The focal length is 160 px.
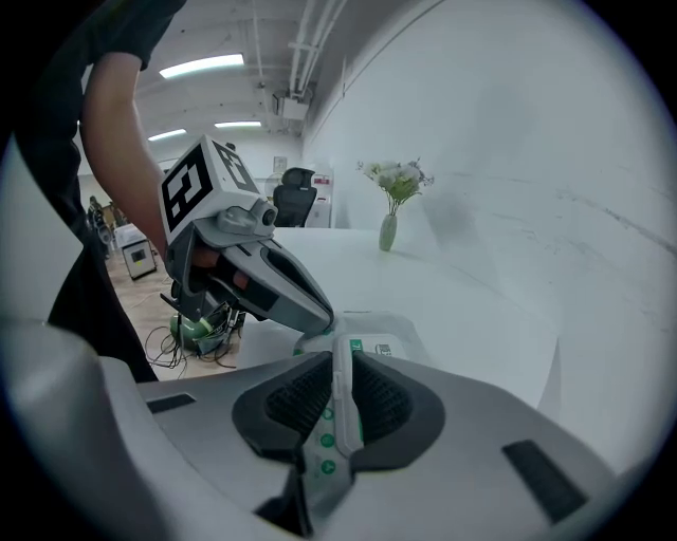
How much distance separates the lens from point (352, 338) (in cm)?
13.2

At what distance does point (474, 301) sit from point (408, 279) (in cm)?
18.0

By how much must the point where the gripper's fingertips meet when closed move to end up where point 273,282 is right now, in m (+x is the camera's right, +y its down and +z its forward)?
(-0.047, -0.044, 0.018)

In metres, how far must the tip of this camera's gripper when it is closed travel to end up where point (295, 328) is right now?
0.046

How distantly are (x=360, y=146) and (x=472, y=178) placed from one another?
1.133 metres

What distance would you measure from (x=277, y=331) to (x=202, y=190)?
0.612 ft

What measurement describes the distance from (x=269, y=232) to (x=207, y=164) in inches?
3.78

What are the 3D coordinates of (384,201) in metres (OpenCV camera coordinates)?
(0.294, -0.464, 0.981)

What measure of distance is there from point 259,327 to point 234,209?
0.164 m

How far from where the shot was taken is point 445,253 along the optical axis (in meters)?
0.560

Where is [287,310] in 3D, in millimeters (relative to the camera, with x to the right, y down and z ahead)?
(-44, 32, 129)

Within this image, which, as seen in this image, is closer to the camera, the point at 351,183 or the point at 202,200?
the point at 202,200

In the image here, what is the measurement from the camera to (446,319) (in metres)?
0.266

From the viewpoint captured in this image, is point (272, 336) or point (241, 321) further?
point (241, 321)

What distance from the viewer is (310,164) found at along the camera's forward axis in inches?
71.36

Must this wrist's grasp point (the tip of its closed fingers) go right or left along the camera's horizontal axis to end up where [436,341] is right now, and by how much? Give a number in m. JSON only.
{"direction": "right", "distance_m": 0.159}

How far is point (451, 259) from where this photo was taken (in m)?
0.540

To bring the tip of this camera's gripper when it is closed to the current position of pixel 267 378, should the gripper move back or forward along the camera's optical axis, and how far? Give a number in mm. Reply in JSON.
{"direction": "back", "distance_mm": 46}

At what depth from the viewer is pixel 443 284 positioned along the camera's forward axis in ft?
1.278

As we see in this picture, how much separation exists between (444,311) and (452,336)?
7.3 centimetres

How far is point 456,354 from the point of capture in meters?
0.195

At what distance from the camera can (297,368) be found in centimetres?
7.8

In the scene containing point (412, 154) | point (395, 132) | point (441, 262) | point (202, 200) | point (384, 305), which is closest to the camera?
point (202, 200)

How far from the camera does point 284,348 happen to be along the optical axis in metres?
0.183

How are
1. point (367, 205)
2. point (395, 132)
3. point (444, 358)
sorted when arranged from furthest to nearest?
point (367, 205), point (395, 132), point (444, 358)

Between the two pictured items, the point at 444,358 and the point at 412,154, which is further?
the point at 412,154

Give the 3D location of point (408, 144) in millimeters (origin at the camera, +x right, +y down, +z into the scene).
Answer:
(366, -678, 676)
